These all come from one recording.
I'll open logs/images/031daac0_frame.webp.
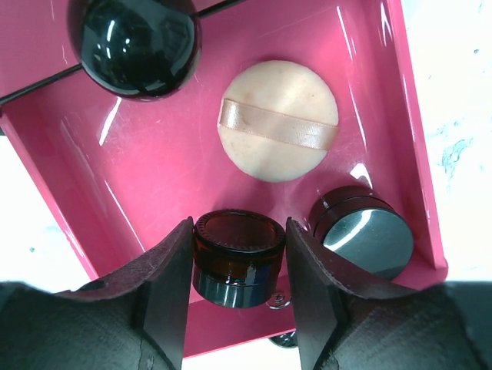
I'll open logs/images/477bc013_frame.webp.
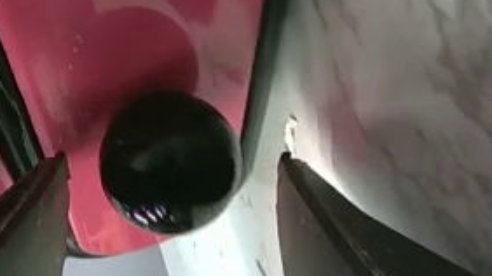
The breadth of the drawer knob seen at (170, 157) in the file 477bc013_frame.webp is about 3 centimeters.
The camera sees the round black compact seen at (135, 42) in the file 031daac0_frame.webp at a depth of 6 centimeters.
